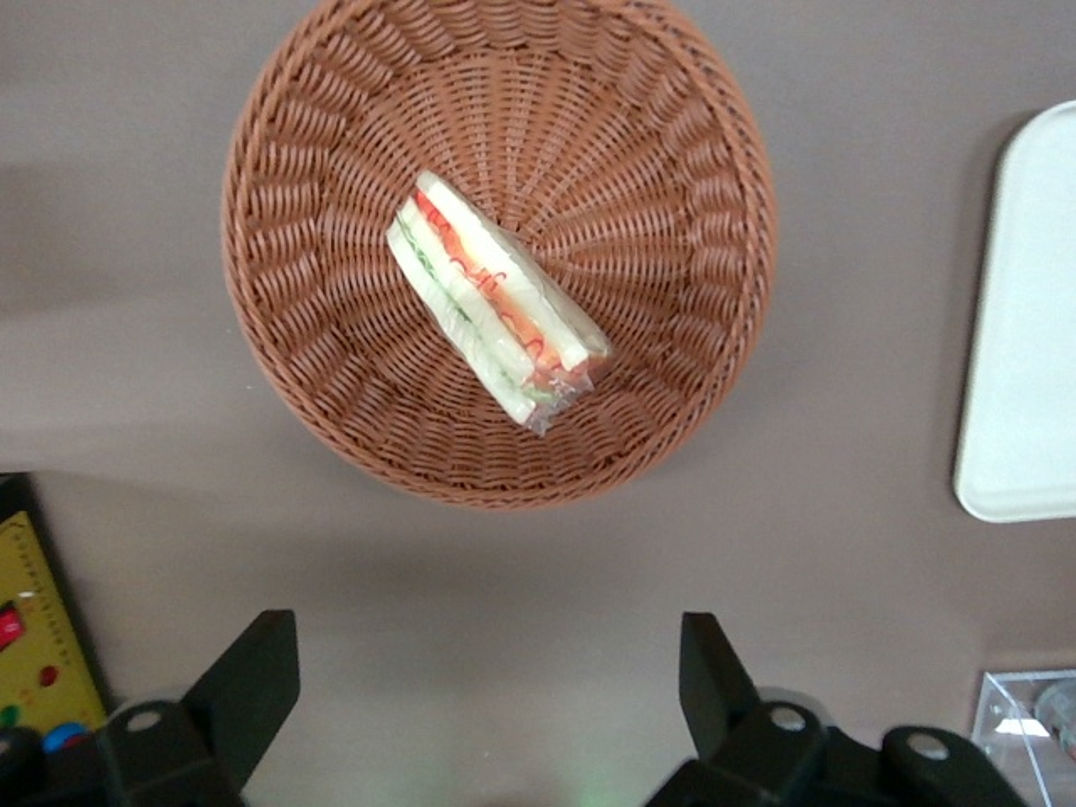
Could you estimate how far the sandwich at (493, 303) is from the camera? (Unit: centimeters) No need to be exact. about 31 centimeters
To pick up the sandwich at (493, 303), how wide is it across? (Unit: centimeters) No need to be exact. about 6 centimeters
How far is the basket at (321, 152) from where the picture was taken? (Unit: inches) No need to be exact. about 14 inches
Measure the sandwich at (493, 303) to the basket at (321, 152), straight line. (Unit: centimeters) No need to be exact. about 15 centimeters
